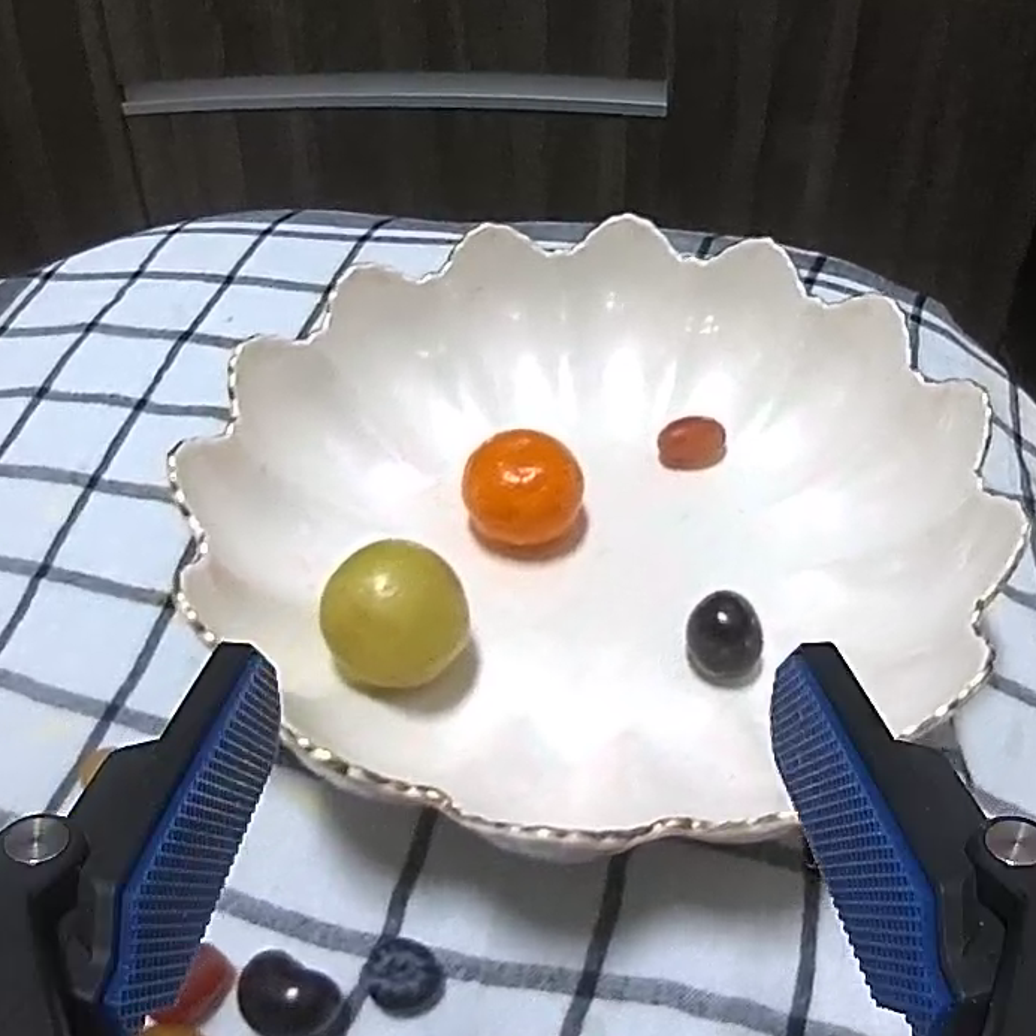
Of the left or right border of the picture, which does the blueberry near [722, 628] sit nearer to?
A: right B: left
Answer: A
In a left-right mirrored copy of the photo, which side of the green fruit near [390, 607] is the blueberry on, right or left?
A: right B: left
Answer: B
